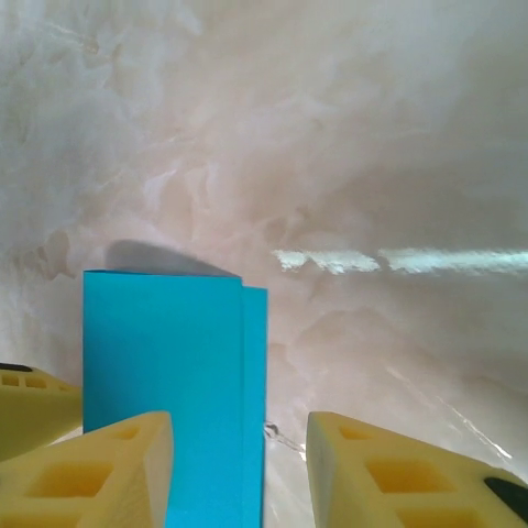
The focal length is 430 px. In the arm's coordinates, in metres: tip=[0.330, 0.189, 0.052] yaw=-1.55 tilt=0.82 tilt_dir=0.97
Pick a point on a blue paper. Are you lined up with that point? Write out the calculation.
Blue paper: at (175, 343)
Where the gripper would land if it went straight down: (338, 387)
Error right in the image ≈ -0.063 m
Error up in the image ≈ 0.007 m
Image right, in the arm's axes = (cos(yaw), sin(yaw)) = (cos(-1.55), sin(-1.55)) = (0.021, -1.000)
Image up, in the arm's axes = (-sin(yaw), cos(yaw)) = (1.000, 0.021)
Move = error right × image right + error up × image up = -0.063 × (0.021, -1.000) + 0.007 × (1.000, 0.021) = (0.006, 0.063) m
New position = tip + move = (0.330, 0.189) + (0.006, 0.063) = (0.336, 0.252) m
Length of the move = √(0.006² + 0.063²) = 0.063 m
Lined up (within 0.02 m)? 0.063 ≥ 0.02, so no
